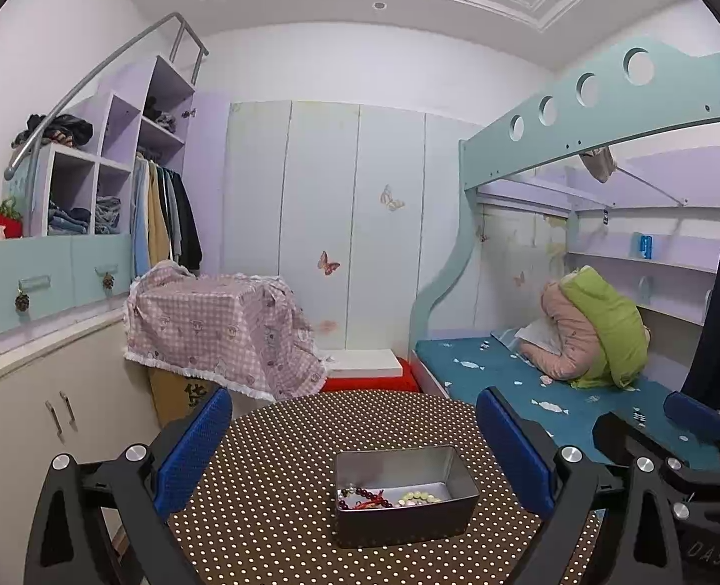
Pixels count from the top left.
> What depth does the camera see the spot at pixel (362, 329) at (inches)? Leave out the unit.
69.3
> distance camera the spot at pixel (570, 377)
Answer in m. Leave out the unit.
1.125
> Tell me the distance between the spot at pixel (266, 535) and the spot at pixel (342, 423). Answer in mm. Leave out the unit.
257
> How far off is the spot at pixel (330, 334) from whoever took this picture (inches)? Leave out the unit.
68.7
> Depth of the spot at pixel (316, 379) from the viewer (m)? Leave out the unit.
1.413
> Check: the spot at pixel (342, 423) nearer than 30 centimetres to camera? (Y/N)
N
